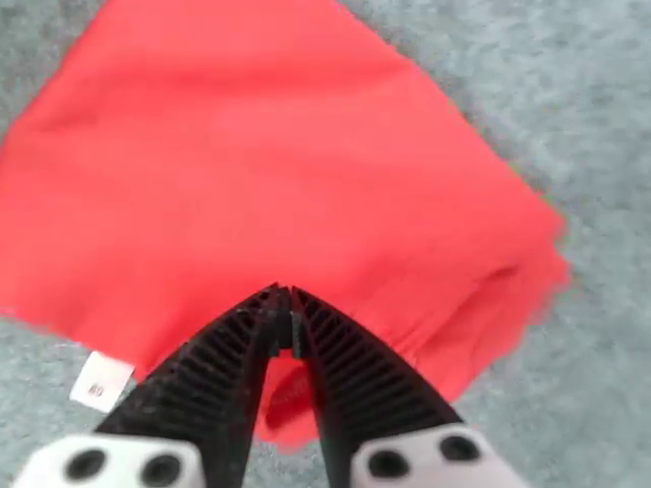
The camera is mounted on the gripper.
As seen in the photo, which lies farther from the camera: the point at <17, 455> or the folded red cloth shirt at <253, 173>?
Probably the point at <17, 455>.
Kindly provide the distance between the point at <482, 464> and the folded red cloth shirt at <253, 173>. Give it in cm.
~12.5 centimeters
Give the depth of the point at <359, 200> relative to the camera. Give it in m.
Looks like 0.176 meters.
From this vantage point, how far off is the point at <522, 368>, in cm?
Looks like 20.5 centimeters.
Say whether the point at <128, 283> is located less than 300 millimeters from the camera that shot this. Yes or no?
yes
